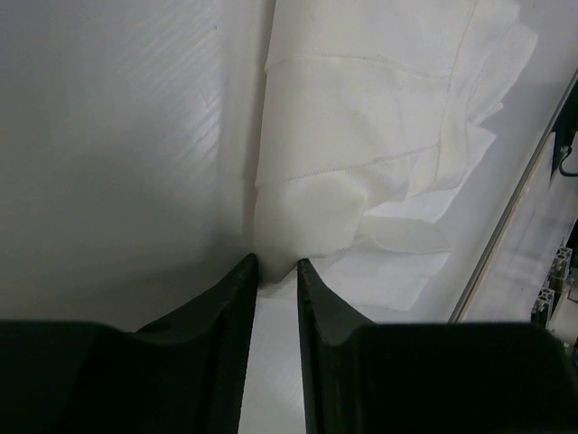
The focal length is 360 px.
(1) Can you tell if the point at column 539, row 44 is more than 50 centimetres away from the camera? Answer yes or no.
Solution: No
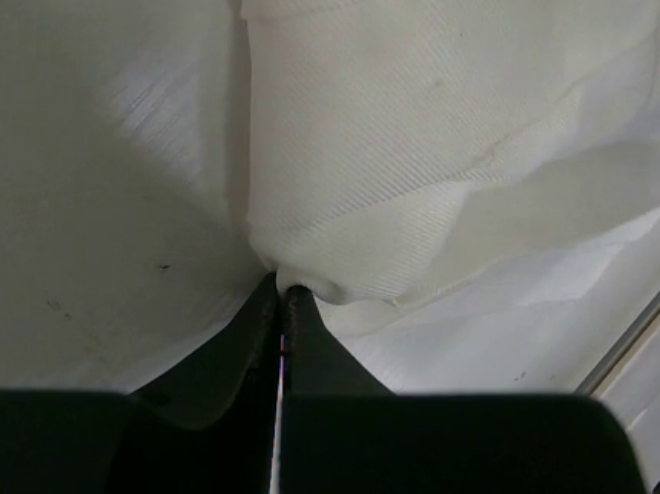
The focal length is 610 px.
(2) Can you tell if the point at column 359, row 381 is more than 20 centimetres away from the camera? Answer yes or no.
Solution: No
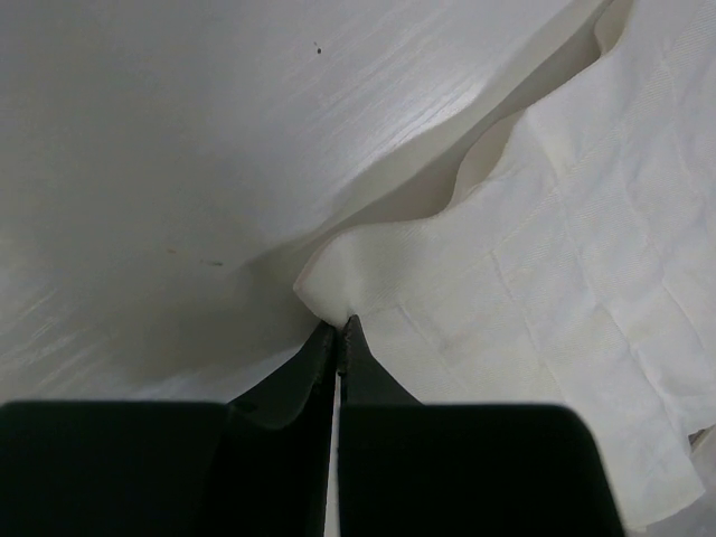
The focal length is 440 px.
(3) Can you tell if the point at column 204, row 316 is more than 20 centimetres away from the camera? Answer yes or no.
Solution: No
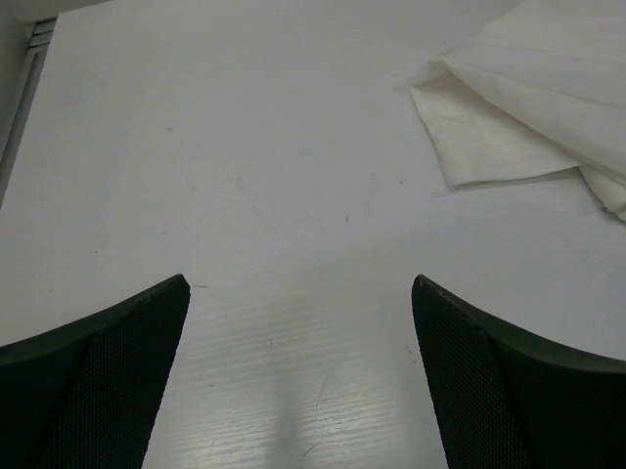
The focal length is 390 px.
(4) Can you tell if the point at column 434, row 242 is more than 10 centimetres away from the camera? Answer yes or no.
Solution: Yes
